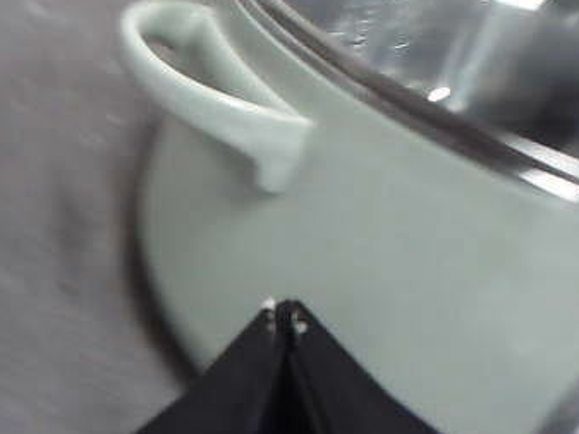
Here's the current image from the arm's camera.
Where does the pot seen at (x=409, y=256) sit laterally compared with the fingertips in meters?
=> 0.032m to the right
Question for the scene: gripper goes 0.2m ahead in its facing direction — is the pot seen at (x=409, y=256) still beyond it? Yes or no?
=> No
